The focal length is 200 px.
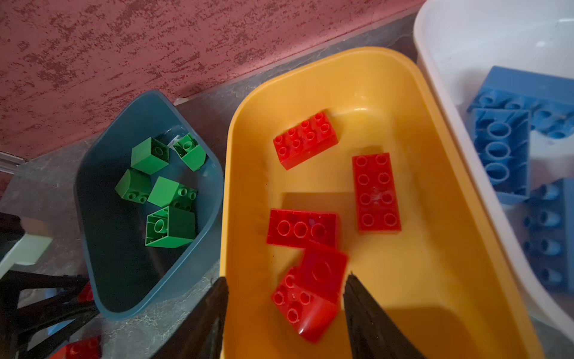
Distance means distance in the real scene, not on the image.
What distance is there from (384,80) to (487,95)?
75mm

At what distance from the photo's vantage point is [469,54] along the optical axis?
19.7cm

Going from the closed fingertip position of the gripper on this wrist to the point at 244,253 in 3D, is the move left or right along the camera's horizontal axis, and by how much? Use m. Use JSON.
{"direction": "left", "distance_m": 0.031}

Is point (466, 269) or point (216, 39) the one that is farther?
point (216, 39)

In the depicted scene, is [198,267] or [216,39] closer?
[198,267]

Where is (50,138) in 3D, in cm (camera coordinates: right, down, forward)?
(-56.2, -8.1, 48.5)

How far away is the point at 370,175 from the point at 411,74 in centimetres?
7.7

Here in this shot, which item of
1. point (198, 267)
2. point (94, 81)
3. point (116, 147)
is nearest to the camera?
point (198, 267)

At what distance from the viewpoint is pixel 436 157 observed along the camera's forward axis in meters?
0.133

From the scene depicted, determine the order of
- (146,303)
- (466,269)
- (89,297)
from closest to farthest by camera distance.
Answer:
1. (466,269)
2. (146,303)
3. (89,297)

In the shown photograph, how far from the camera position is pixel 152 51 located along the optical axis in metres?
0.306

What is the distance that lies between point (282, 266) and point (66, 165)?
0.538 m

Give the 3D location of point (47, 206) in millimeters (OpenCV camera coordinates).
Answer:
(-474, 61, 405)

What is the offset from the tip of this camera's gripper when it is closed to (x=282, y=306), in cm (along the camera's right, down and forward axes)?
(0.0, 5.0, 6.9)

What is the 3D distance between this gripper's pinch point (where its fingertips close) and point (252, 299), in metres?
0.085

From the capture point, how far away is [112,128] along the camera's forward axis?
0.285m

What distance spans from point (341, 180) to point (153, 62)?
0.339 metres

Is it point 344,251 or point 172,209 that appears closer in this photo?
point 344,251

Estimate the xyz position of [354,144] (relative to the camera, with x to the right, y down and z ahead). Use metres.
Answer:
(0.074, -0.029, 0.210)

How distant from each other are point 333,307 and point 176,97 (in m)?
0.415

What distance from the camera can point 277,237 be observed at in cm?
18.6

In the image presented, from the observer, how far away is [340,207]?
19.5cm

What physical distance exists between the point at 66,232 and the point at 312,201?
1.439 feet

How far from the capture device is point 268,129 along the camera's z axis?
230 millimetres

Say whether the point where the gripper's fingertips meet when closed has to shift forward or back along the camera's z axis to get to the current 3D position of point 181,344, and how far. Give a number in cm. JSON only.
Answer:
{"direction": "back", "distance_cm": 3.5}

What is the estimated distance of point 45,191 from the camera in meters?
0.431

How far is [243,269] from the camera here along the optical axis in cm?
16.4
